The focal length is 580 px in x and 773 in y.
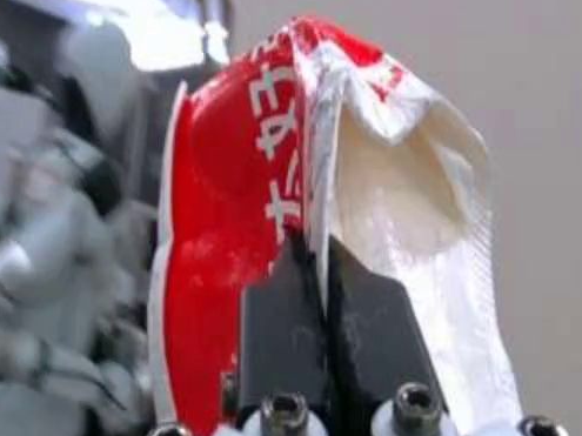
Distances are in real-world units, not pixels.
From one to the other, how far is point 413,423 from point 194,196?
0.383ft

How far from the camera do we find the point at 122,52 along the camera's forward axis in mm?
1278

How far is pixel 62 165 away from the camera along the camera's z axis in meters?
1.13

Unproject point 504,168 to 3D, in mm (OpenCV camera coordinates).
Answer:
(448, -76, 1239)

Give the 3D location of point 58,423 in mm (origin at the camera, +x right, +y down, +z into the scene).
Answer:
(-510, 338, 1208)

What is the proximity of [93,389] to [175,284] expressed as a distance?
3.523 feet

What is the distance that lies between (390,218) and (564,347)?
1.11m

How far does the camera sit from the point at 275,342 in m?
0.11

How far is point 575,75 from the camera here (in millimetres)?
1166

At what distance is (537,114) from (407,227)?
1.14 m

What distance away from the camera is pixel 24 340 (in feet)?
3.45

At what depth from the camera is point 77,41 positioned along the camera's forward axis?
1.24m

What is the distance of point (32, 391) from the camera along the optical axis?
1.19 m

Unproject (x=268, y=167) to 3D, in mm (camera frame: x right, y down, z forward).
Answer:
(-7, -11, 177)

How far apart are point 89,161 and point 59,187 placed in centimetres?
7.5

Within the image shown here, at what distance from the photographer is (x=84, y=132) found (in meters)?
1.25

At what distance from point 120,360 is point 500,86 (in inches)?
36.41

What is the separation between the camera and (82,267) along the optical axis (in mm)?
1143
